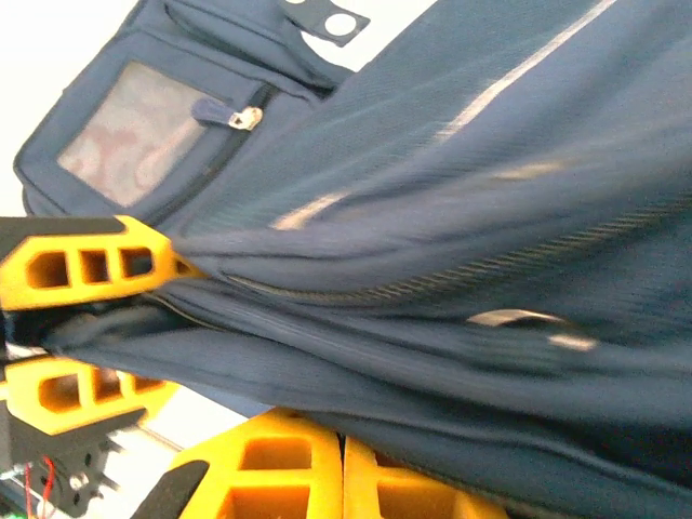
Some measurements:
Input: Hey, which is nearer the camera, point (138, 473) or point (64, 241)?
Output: That's point (64, 241).
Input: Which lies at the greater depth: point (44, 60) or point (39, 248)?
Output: It would be point (44, 60).
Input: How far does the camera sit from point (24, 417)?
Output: It's about 0.104 metres away.
